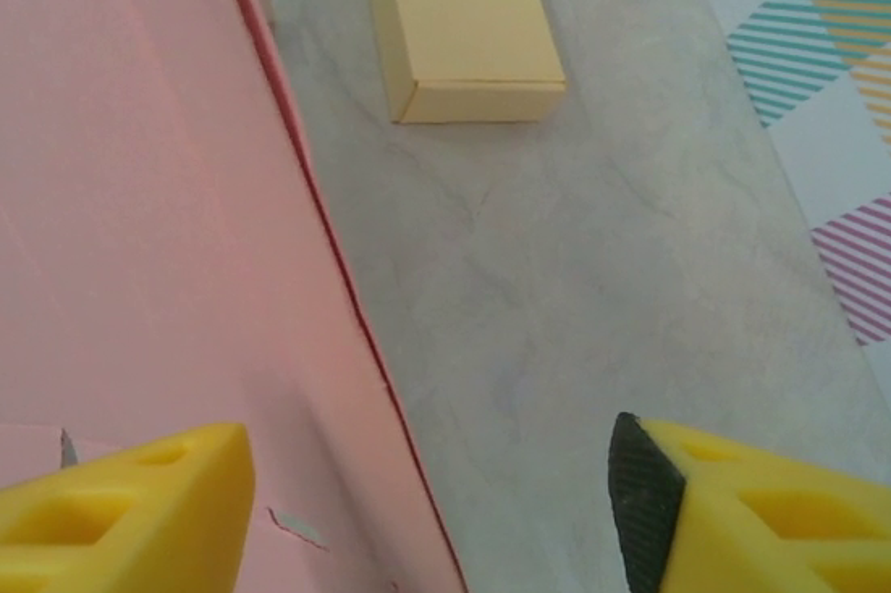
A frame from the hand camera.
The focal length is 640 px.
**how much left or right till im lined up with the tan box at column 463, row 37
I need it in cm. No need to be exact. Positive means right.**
2

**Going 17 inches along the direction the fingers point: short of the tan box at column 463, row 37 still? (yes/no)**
No

